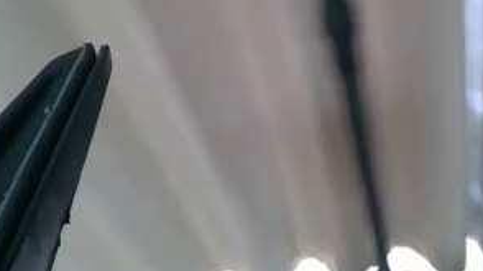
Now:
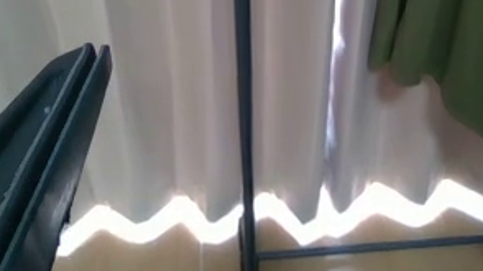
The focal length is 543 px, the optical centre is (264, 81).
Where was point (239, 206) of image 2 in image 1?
[373, 266]
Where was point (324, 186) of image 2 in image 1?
[471, 235]
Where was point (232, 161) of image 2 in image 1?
[360, 226]
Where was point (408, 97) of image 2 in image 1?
out of view
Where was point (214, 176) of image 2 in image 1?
[340, 235]
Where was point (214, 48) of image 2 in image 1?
[324, 129]
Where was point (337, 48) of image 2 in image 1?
[477, 107]
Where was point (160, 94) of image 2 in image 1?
[269, 175]
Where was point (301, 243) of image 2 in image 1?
out of view
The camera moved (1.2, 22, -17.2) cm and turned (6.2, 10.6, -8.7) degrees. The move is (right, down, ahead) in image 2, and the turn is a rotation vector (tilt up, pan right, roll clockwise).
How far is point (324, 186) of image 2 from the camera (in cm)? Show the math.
Match in image 1: (471, 235)
Lens distortion: small
Without the rotation = (471, 235) rotated by (-6.2, -10.6, 8.7) degrees = (339, 314)
Disparity in y = 314 - 186 = 128 px
Pixels from centre = 314 - 81 = 233 px
Depth = (focal length * move down - pixels from centre * move ahead) / disparity = (543 * 22 - 233 * (-17.2)) / 128 = (11946 - (-4007.6)) / 128 = 15953.6 / 128 = 124.6 cm
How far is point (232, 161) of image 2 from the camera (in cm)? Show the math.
Match in image 1: (360, 226)
Lens distortion: small
Without the rotation = (360, 226) rotated by (-6.2, -10.6, 8.7) degrees = (232, 295)
Disparity in y = 295 - 161 = 134 px
Pixels from centre = 295 - 81 = 214 px
Depth = (focal length * move down - pixels from centre * move ahead) / disparity = (543 * 22 - 214 * (-17.2)) / 134 = (11946 - (-3680.8)) / 134 = 15626.8 / 134 = 116.6 cm
